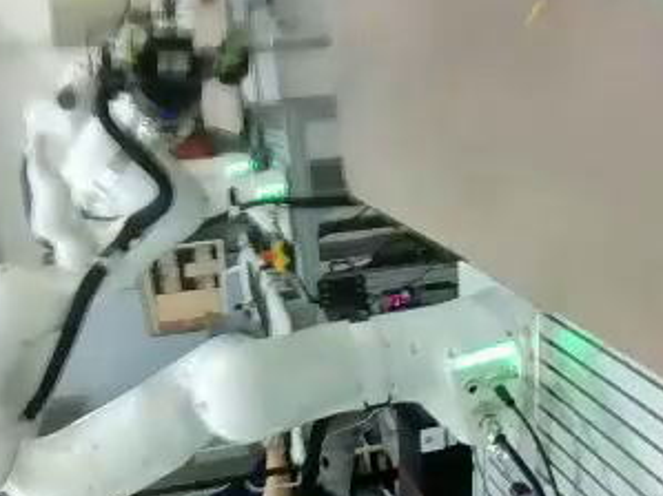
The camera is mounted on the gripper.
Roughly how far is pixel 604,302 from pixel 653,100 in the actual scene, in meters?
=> 0.142m
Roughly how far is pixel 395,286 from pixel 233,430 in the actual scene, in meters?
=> 1.759m
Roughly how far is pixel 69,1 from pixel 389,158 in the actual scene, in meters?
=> 5.942m
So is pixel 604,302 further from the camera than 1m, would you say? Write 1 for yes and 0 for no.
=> 0
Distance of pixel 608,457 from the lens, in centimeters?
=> 76.4cm
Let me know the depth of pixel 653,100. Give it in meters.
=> 0.411m
